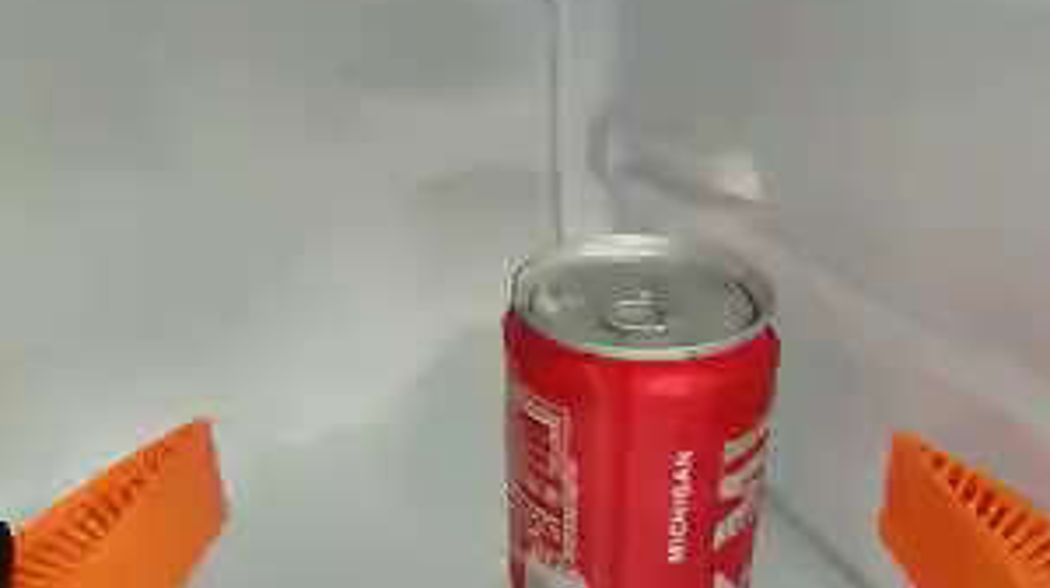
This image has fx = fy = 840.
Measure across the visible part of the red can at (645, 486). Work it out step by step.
True size ≈ 5.2 cm
Opposite edges: (509, 486), (761, 486)
Size in the image = 761 − 509 = 252 px
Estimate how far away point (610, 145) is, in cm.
31.5
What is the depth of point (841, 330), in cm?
22.3
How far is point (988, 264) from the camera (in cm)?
17.7
